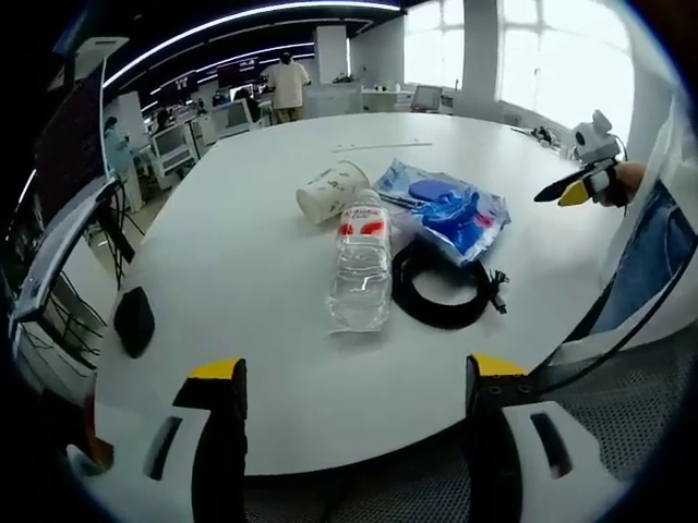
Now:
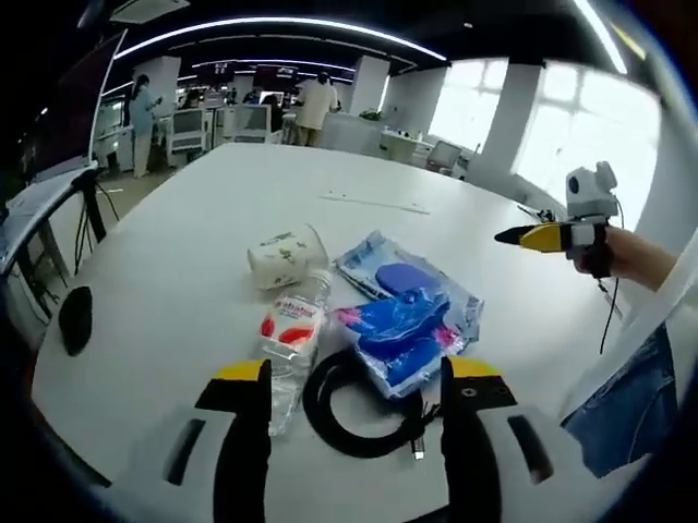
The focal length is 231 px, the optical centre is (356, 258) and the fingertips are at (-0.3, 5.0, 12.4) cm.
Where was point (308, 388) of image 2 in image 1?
[391, 281]
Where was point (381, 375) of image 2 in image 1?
[450, 243]
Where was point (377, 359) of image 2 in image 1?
[442, 234]
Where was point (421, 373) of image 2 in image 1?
[476, 245]
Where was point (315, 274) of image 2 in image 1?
[365, 193]
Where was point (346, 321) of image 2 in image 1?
[406, 213]
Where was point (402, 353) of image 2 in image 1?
[458, 231]
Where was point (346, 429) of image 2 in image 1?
[436, 302]
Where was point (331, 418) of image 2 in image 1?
[419, 298]
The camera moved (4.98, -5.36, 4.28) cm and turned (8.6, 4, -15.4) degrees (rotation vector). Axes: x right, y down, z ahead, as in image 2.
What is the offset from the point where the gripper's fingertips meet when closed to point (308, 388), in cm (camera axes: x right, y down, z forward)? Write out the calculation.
In image 1: (391, 281)
Lens distortion: too large to triangulate
Estimated depth ≈ 17.6 cm
Right of the camera ≈ -4.2 cm
Down from the camera ≈ 11.4 cm
Offset = (right, down, depth) - fingertips = (-4.2, 11.4, 17.6) - (-0.3, 5.0, 12.4) = (-3.9, 6.4, 5.2) cm
Would the fingertips close on that exact spot? no
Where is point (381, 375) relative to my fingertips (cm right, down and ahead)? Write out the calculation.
In image 1: (450, 243)
Lens distortion: too large to triangulate
Estimated depth ≈ 16.5 cm
Right of the camera ≈ 2.0 cm
Down from the camera ≈ 9.2 cm
Offset = (right, down, depth) - fingertips = (2.0, 9.2, 16.5) - (-0.3, 5.0, 12.4) = (2.3, 4.2, 4.1) cm
Would the fingertips close on that exact spot? no
